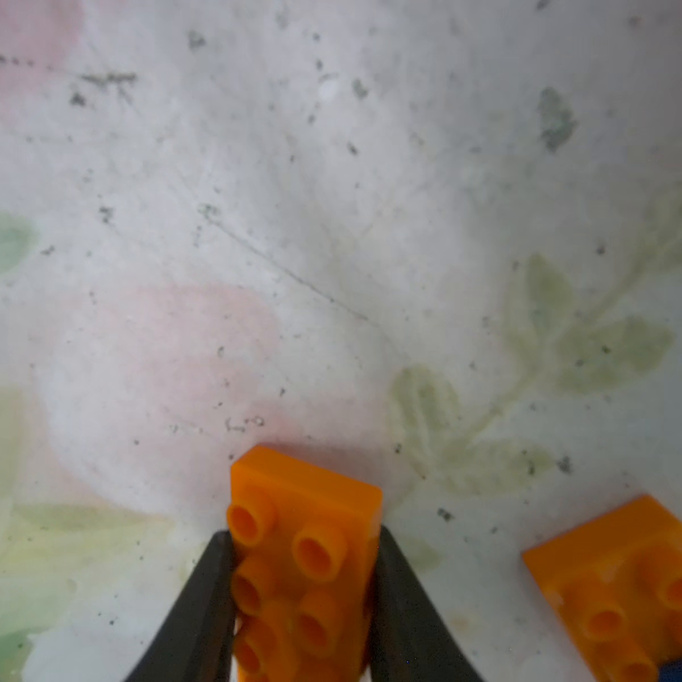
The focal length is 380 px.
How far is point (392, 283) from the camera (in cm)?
7.9
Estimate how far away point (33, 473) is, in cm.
9.9
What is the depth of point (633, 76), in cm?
6.7
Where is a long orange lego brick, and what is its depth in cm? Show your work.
Location: (307, 518)
Edge pixels: (238, 563), (370, 572)
Size in pixels = √((370 - 238)² + (572 - 563)²) = 132 px
Real size ≈ 2.9 cm
Distance = focal length · real size / size in pixels = 380 · 2.9 / 132 = 8.3 cm
